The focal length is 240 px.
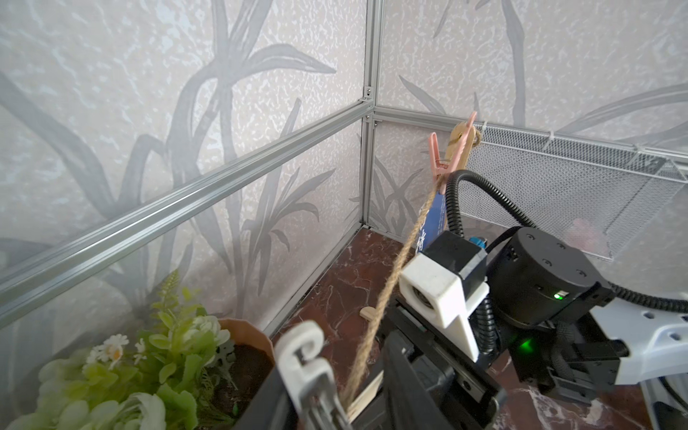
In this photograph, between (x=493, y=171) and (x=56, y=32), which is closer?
(x=56, y=32)

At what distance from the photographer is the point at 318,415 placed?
7.0 cm

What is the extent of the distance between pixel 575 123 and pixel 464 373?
0.596 m

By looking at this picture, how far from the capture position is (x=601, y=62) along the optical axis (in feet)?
1.460

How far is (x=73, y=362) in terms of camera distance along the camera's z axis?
0.821ft

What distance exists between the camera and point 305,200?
1.985 ft

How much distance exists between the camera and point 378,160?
2.586 ft

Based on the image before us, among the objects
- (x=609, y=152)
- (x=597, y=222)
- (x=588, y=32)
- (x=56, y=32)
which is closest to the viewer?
(x=56, y=32)

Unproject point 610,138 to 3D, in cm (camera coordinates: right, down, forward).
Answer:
(54.3, -14.2, 48.7)

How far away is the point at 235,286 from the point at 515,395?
595mm

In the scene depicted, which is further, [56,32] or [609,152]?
[609,152]

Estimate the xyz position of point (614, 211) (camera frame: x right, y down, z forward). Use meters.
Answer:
(0.571, -0.005, 0.505)

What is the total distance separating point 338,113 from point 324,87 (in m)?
0.070

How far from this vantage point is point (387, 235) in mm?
841

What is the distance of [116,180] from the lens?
0.896 ft

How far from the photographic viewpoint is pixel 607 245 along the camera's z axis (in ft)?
1.598

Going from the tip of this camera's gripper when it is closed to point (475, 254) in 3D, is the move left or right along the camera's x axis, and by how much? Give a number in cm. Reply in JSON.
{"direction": "right", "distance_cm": 7.9}

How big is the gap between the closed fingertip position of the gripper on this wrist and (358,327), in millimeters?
535

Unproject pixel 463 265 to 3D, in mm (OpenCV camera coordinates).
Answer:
(70, 28, 139)

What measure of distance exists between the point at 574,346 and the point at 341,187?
0.602m

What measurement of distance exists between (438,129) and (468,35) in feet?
0.626

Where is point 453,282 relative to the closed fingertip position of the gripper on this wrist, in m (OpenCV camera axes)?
(0.061, -0.015, 0.038)

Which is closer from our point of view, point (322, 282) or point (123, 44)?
point (123, 44)

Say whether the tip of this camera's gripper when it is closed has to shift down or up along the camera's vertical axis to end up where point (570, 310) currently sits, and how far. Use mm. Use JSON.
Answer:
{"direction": "down", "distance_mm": 22}

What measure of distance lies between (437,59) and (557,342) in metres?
0.582

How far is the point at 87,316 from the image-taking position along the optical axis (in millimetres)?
287

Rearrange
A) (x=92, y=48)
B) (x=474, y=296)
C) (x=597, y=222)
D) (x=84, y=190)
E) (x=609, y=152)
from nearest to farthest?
(x=474, y=296) → (x=92, y=48) → (x=84, y=190) → (x=609, y=152) → (x=597, y=222)
